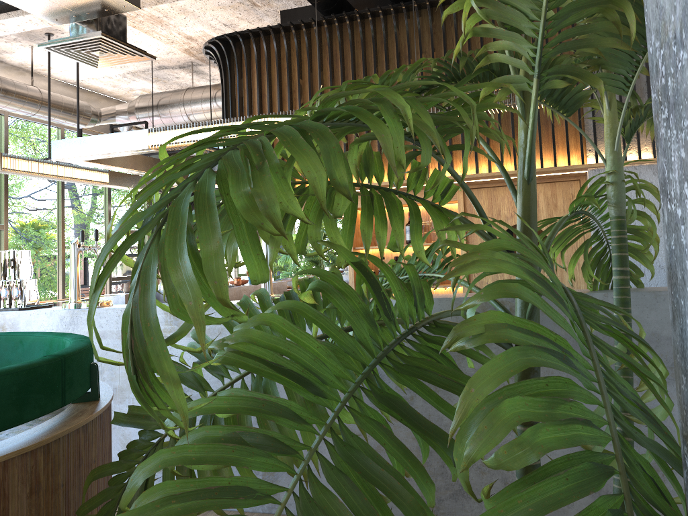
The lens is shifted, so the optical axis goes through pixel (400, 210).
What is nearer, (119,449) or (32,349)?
(32,349)

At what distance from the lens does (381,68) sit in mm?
5076

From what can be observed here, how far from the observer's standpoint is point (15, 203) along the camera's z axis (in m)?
8.53

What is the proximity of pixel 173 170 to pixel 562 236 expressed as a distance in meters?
2.07

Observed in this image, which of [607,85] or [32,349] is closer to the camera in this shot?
[607,85]

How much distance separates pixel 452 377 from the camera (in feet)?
4.61

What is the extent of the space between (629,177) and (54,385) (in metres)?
2.22

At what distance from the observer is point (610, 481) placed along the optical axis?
2.93 m

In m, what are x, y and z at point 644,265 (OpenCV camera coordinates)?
(1.31, 0.30, 3.21)

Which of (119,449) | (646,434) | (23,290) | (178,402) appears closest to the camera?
(178,402)

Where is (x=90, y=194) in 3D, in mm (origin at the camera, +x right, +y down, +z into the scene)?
(-5140, -261, 9872)

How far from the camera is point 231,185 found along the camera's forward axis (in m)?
0.89

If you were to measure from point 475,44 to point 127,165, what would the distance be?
314cm

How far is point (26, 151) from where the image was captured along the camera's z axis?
8763mm

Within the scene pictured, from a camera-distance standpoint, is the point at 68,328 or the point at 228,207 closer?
the point at 228,207

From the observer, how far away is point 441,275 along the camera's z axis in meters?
2.42

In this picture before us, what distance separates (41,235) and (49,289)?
828 millimetres

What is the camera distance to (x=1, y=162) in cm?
493

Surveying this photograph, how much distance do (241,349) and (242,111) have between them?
4417mm

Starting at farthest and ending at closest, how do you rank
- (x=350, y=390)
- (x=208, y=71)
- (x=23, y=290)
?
(x=208, y=71)
(x=23, y=290)
(x=350, y=390)

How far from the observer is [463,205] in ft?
17.2

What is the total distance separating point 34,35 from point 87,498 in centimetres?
733

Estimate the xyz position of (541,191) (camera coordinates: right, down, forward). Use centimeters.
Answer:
(120, -16, 509)
